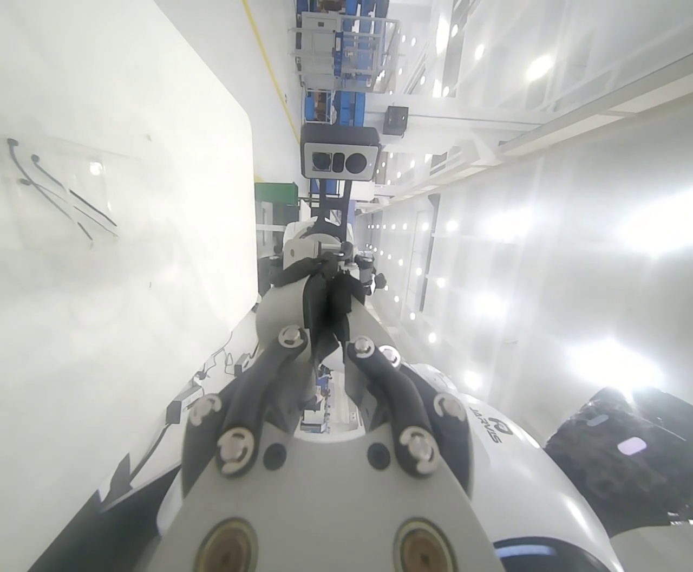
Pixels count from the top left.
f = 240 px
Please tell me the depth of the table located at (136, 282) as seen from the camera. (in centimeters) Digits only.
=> 32.9
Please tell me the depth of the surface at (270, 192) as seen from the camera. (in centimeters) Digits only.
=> 269.2
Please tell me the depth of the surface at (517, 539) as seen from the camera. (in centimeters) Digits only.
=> 28.8
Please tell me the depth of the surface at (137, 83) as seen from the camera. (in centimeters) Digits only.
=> 32.0
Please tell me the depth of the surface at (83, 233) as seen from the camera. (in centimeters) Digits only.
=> 25.5
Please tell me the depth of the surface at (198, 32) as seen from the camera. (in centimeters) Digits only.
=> 153.0
